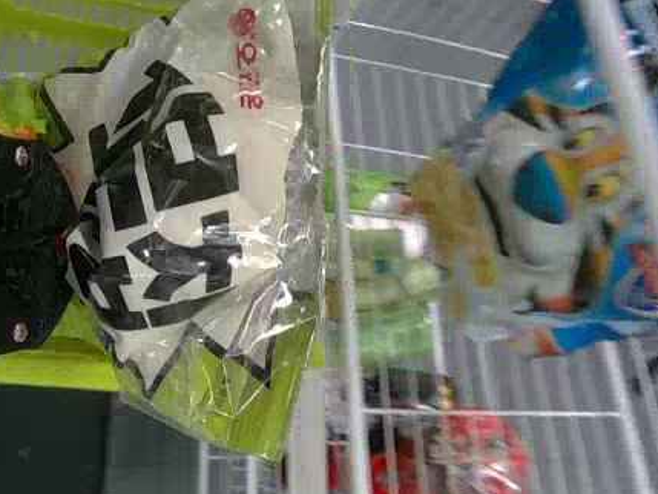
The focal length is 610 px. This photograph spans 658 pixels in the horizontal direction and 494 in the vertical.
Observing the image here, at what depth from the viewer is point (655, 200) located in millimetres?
224

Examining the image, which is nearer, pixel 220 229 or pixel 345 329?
pixel 220 229

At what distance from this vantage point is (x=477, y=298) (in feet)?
1.554

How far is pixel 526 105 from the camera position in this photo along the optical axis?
17.87 inches

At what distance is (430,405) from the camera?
2.228 feet

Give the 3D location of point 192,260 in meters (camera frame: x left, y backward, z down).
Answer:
(0.038, -0.165, 0.004)

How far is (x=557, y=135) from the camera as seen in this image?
1.419ft

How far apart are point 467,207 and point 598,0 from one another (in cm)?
23.5

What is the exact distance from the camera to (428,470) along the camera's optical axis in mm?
548

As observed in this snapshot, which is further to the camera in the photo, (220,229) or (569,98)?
(569,98)

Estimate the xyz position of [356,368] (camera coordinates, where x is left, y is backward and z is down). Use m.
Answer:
(-0.020, -0.456, 0.091)

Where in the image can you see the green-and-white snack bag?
[190, 183]

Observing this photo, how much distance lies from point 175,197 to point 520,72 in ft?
1.233

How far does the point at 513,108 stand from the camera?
463 mm

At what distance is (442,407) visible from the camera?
68.9 centimetres

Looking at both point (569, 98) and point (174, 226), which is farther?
point (569, 98)

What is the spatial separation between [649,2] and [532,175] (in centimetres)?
12.8

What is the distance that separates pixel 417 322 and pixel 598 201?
0.375 meters
